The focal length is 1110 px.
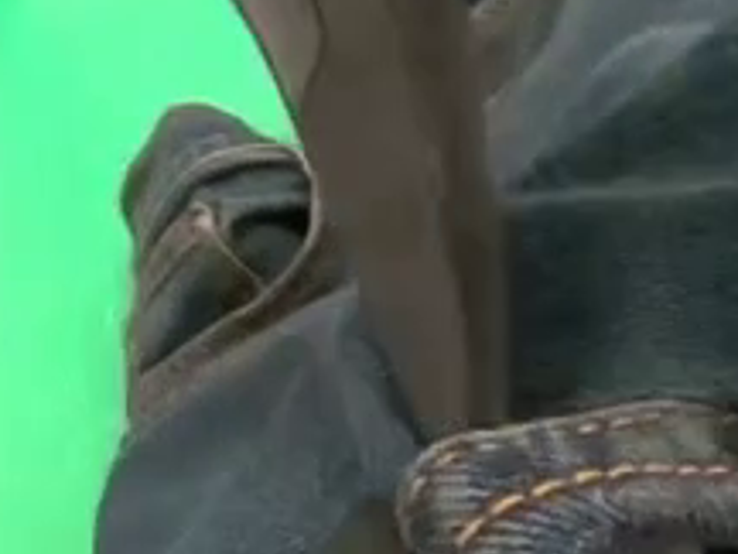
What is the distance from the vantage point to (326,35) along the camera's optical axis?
0.11 m

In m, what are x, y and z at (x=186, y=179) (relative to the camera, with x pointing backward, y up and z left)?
(-0.524, 0.045, 0.087)

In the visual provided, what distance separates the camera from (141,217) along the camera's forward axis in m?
0.53

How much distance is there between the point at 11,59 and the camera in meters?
0.59

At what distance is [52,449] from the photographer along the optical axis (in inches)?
18.05

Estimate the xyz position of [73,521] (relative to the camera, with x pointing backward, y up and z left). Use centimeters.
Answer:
(-44.0, -10.0, 12.2)

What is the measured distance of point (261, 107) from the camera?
0.57 meters

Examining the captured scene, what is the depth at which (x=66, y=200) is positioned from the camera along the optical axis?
536 mm

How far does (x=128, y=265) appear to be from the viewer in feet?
1.69

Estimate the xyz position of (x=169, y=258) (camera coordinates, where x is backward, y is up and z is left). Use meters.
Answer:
(-0.503, 0.008, 0.092)

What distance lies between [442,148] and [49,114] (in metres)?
0.49

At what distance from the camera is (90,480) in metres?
0.45

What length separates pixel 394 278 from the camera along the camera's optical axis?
0.11 m
